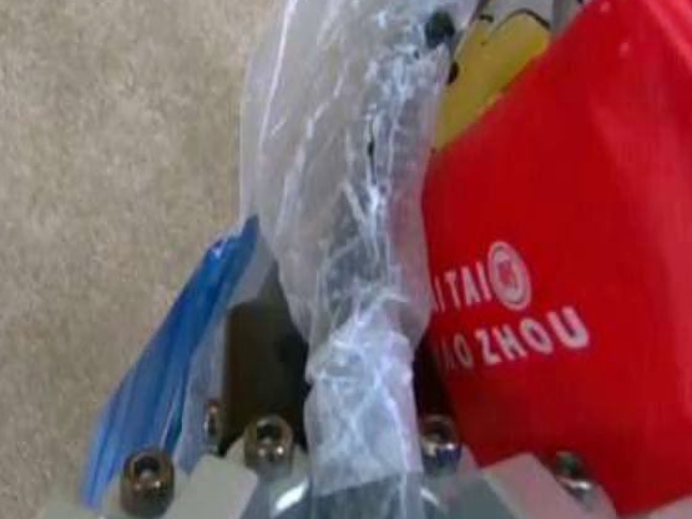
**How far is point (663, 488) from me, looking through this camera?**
9.2 centimeters

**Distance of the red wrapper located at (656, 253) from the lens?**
8.1 centimeters

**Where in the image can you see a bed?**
No bed in view, so I can't say.

